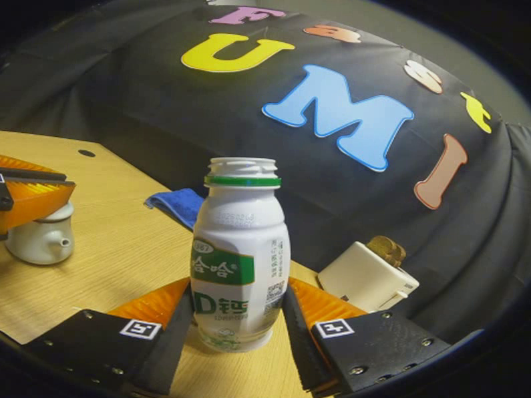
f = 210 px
How much is the width of the bottle @ <239, 250> in inches? Roughly is fine. Answer in JSON.

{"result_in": 2}

Estimate the distance from the camera to the bottle @ <239, 250>. I need it in inches. Roughly is fine. Answer in JSON.

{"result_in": 4}

